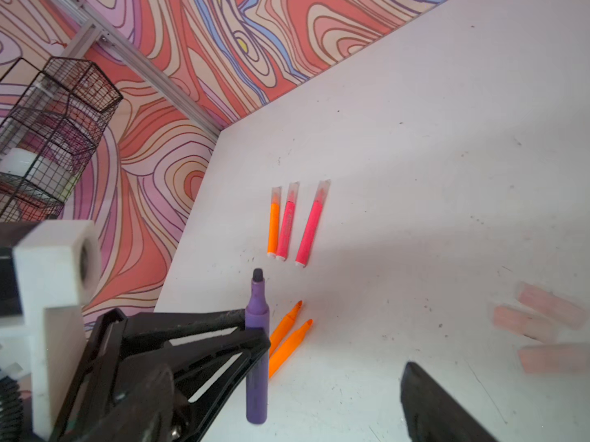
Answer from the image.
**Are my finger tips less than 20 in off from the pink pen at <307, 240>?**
yep

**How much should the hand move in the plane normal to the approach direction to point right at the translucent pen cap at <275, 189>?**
left 0.9 in and down 3.8 in

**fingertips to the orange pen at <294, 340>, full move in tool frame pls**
right 0.4 in, down 7.8 in and forward 7.5 in

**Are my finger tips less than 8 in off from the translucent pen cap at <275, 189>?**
nope

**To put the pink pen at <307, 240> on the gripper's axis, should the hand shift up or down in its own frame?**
down

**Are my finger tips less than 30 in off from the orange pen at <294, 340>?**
yep

